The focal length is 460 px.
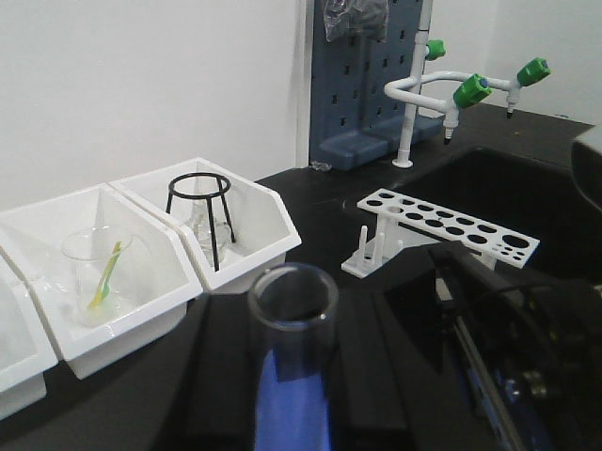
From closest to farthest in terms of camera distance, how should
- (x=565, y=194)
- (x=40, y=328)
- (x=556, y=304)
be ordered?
(x=556, y=304) → (x=40, y=328) → (x=565, y=194)

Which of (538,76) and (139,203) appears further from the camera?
(538,76)

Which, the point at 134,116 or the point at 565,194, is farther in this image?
the point at 565,194

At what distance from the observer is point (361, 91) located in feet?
3.464

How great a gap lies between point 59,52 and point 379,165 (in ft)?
2.180

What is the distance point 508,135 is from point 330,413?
1.329 meters

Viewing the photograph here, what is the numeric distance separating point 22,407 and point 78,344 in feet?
0.275

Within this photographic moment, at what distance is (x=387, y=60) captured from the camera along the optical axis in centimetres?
108.4

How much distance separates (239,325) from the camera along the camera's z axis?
3.93 inches

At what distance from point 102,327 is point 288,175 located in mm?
574

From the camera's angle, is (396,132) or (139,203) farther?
(396,132)

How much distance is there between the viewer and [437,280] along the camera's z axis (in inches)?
9.47

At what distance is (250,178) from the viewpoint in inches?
37.06

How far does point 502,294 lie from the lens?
0.207 m

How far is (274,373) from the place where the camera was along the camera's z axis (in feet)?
0.314

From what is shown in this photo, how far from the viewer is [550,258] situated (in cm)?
102.4

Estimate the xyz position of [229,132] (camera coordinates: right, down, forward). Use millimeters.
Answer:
(-118, -146, 859)

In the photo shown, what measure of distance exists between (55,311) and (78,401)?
95 millimetres

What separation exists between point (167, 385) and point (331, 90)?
3.127 ft

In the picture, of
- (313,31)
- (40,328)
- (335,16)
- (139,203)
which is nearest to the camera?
(40,328)

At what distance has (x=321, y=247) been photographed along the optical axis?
0.728 m

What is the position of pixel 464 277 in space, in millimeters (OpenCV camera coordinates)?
(84, 33, 230)

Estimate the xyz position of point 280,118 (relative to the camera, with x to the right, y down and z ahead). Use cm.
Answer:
(-2.4, -18.8, 94.1)
